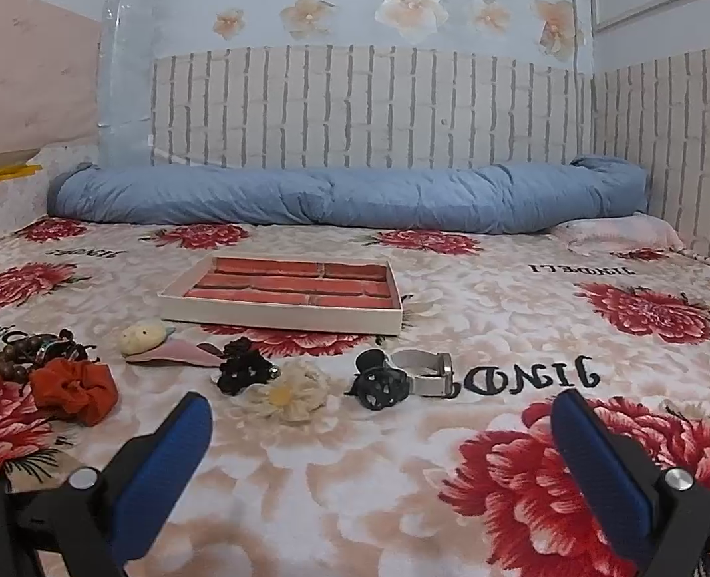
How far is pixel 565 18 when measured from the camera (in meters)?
1.271

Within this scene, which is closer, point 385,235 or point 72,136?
point 385,235

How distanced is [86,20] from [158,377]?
1.593 metres

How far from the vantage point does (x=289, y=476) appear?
0.264 m

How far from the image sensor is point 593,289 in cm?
68.4

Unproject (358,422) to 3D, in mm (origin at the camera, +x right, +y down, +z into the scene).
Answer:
(2, 114, 338)

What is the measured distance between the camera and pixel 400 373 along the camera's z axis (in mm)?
374

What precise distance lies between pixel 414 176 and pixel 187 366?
3.210 feet

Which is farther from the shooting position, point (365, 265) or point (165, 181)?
point (165, 181)

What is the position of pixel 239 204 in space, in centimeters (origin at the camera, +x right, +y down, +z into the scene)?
(-33.3, -23.7, 112.5)

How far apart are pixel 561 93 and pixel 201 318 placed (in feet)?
5.228

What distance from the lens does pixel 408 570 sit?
19.2 cm

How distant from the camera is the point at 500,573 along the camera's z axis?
18.4 cm

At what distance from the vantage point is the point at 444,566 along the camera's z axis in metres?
0.193

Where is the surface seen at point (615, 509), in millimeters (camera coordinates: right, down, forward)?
(56, 49, 67)

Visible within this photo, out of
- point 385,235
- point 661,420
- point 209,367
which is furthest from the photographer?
point 385,235

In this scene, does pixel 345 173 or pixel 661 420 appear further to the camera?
pixel 345 173

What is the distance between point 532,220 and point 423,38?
839 mm

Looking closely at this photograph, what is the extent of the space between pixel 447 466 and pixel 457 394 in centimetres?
11.2

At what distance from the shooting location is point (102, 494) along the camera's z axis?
2.57 inches

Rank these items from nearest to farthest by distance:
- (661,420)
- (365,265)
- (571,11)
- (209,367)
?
(661,420) → (209,367) → (365,265) → (571,11)

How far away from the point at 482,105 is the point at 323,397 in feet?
4.703

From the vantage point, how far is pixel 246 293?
24.60 inches
